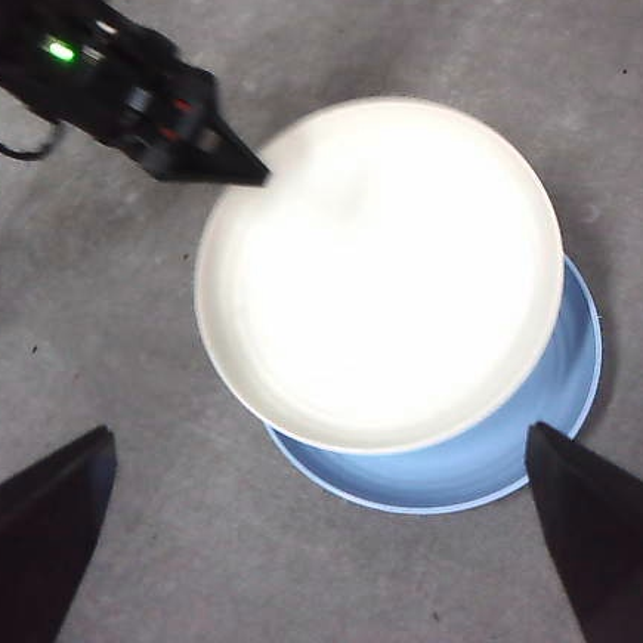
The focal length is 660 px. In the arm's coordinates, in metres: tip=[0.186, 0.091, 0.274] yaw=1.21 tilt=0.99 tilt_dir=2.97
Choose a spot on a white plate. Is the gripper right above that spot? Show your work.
White plate: at (374, 269)
Where the gripper would land: (456, 630)
Error right in the image ≈ -0.023 m
Error up in the image ≈ 0.183 m
Image right, in the arm's axes = (cos(yaw), sin(yaw)) = (cos(1.21), sin(1.21)) = (0.353, 0.936)
Image up, in the arm's axes = (-sin(yaw), cos(yaw)) = (-0.936, 0.353)
Move = error right * image right + error up * image up = -0.023 * (0.353, 0.936) + 0.183 * (-0.936, 0.353) = (-0.179, 0.043) m
Target = tip + move = (0.186, 0.091) + (-0.179, 0.043) = (0.007, 0.134) m
Distance to move = sqrt((-0.179)^2 + 0.043^2) = 0.184 m
Lined up (within 0.02 m)? 0.184 >= 0.02, so no
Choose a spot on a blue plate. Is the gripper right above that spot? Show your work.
Blue plate: at (457, 472)
Where the gripper would land: (456, 630)
Error right in the image ≈ 0.009 m
Error up in the image ≈ 0.074 m
Image right, in the arm's axes = (cos(yaw), sin(yaw)) = (cos(1.21), sin(1.21)) = (0.353, 0.936)
Image up, in the arm's axes = (-sin(yaw), cos(yaw)) = (-0.936, 0.353)
Move = error right * image right + error up * image up = 0.009 * (0.353, 0.936) + 0.074 * (-0.936, 0.353) = (-0.066, 0.035) m
Target = tip + move = (0.186, 0.091) + (-0.066, 0.035) = (0.120, 0.126) m
Distance to move = sqrt((-0.066)^2 + 0.035^2) = 0.075 m
Lined up (within 0.02 m)? 0.075 >= 0.02, so no
